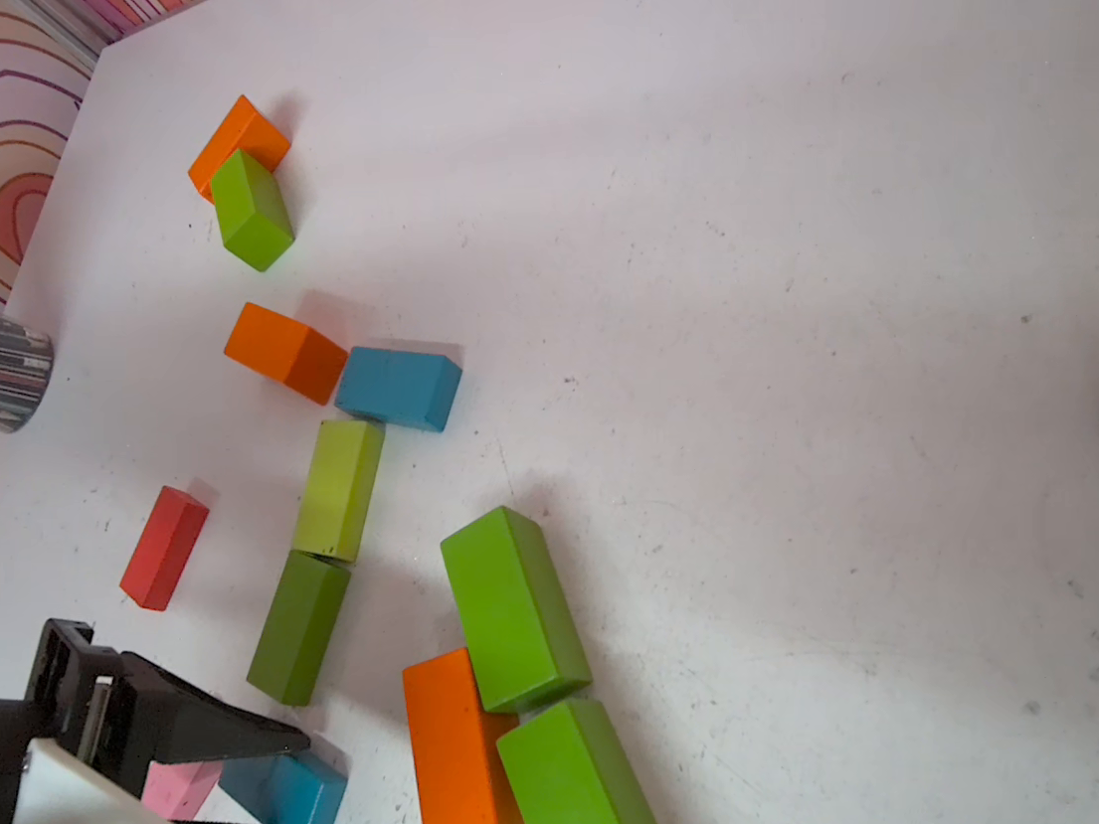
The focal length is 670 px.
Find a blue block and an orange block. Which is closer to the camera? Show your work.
Blue block: pixel (399, 389), depth ≈ 30.3 cm
Orange block: pixel (471, 815), depth ≈ 21.6 cm
Depths: 21.6 < 30.3
Closer: orange block
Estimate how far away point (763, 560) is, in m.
0.215
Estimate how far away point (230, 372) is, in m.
0.404
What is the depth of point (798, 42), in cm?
25.7
